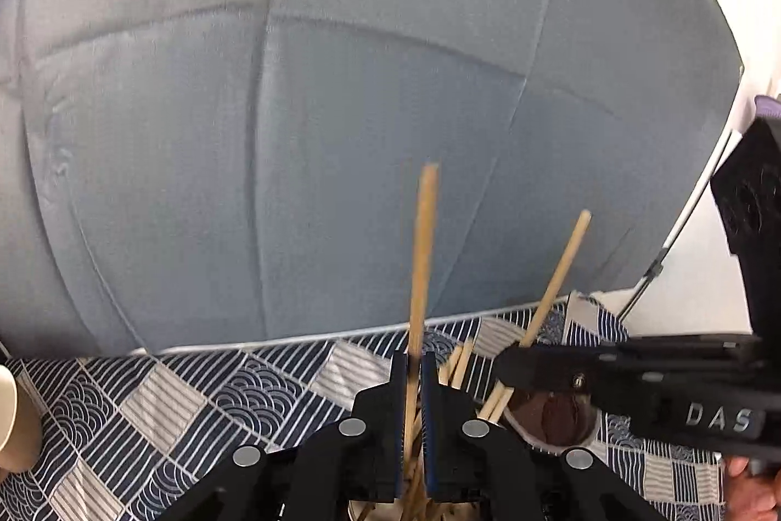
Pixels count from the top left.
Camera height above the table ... 12.4 in
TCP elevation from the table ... 8.2 in
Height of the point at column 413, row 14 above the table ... 13.1 in
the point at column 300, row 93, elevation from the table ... 10.4 in
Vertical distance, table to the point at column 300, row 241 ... 5.5 in
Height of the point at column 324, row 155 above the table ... 8.6 in
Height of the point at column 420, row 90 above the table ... 10.9 in
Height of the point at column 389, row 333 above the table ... 0.0 in
